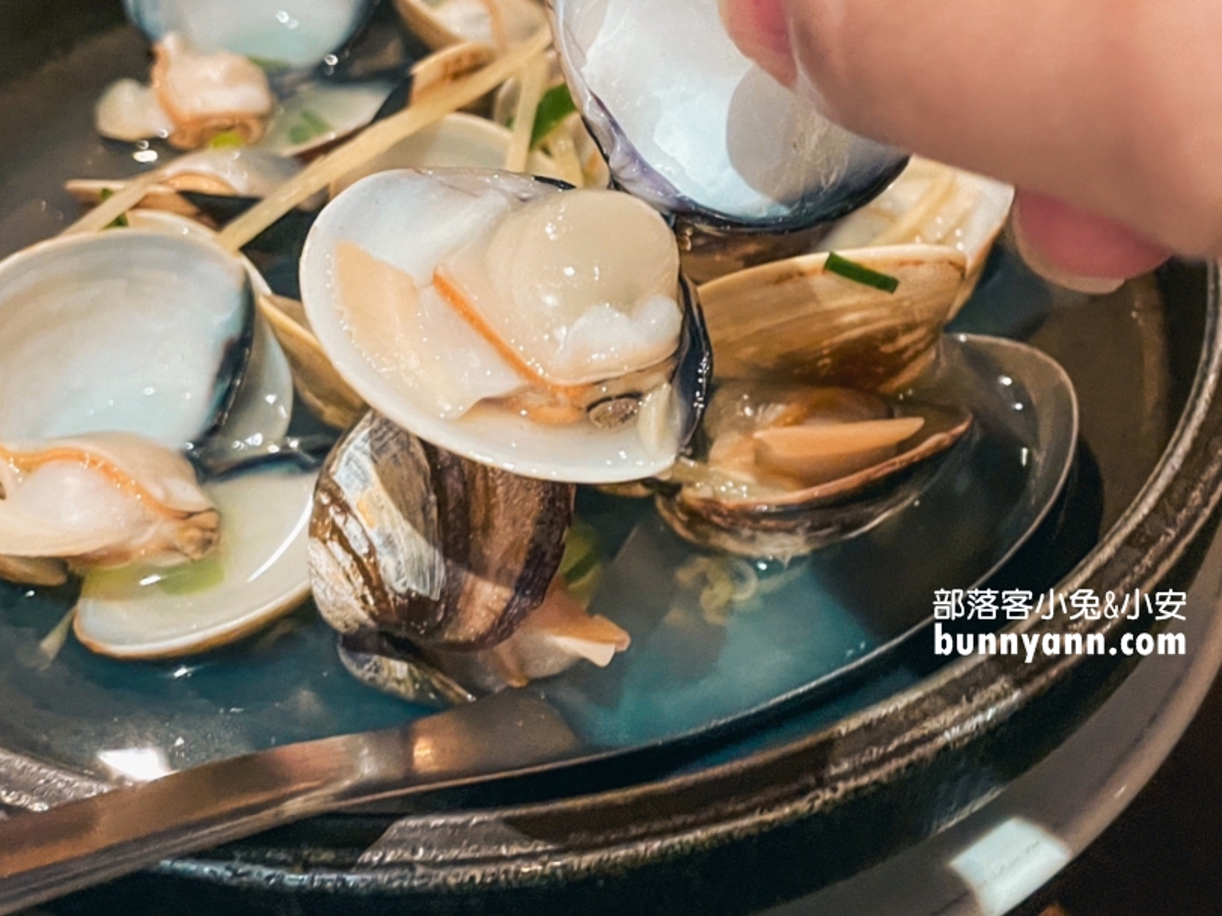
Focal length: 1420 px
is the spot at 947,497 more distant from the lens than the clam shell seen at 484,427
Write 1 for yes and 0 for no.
1
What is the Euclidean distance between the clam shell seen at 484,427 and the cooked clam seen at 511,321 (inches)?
Roughly 0.5 in.
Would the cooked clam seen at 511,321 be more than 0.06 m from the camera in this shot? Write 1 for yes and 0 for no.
1
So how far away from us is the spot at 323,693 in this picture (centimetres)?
Roughly 16.2 cm.
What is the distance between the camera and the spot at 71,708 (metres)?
It's roughly 0.163 m from the lens.
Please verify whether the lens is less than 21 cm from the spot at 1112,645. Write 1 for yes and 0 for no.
1
